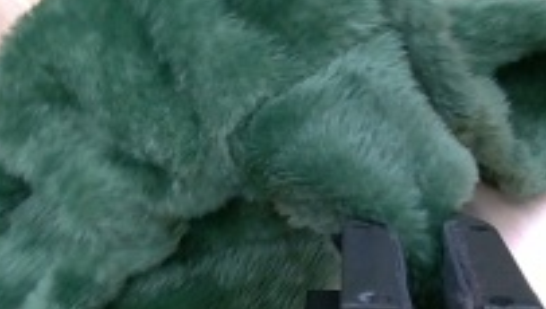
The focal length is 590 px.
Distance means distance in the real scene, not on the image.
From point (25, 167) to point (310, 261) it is 7.0 cm.
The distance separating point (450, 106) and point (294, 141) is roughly 4.2 cm.
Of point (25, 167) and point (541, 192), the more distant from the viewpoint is point (541, 192).
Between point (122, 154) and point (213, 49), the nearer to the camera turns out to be point (213, 49).
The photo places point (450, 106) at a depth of 12.2 cm.
